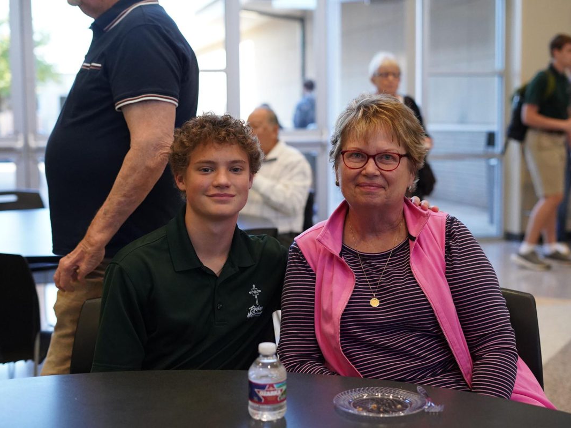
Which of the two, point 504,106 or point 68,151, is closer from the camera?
point 68,151

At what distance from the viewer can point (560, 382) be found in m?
3.28

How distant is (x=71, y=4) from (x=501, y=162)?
19.1 ft

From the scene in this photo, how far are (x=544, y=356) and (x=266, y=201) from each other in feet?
5.56

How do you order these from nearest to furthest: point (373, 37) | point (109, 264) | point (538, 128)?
point (109, 264) → point (538, 128) → point (373, 37)

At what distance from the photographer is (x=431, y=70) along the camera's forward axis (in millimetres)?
6818

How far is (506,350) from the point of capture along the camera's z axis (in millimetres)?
1520

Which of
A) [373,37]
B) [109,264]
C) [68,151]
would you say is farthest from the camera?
[373,37]

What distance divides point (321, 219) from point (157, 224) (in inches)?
175

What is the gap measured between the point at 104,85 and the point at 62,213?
378 mm

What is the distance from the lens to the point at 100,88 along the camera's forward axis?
6.09ft

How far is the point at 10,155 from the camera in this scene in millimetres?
5923

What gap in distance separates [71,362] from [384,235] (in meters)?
0.78

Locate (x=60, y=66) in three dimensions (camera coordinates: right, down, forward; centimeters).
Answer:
(-189, -124, 589)

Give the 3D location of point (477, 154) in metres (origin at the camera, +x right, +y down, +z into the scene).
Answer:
(1.93, -0.60, 7.02)

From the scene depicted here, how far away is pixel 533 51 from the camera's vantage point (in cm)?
679

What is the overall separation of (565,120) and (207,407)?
534 cm

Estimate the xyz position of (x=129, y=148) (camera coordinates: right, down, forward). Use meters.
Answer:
(-0.42, -0.17, 1.88)

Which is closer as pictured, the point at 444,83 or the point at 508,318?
the point at 508,318

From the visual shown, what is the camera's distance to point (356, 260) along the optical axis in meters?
1.62

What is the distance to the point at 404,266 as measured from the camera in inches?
62.9

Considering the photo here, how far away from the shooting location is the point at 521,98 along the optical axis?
5.93 metres
